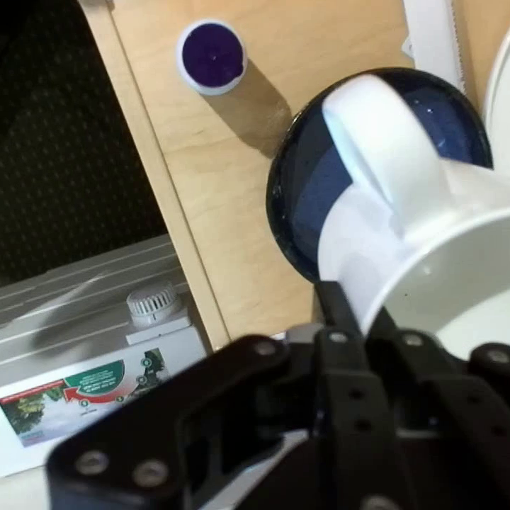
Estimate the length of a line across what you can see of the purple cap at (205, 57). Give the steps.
Real span ~ 4.4 cm
Edge pixels: (177, 57), (245, 57)
Apparent span = 245 - 177 = 68 px
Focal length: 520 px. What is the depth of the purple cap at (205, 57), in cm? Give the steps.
Distance = focal length * real span / apparent span = 520 * 4.4 / 68 = 33.6 cm
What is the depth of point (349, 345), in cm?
12.5
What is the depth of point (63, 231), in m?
1.20
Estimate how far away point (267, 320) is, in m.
0.52
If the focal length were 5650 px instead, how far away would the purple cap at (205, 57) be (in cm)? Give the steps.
Distance = focal length * real span / apparent span = 5650 * 4.4 / 68 = 365.6 cm
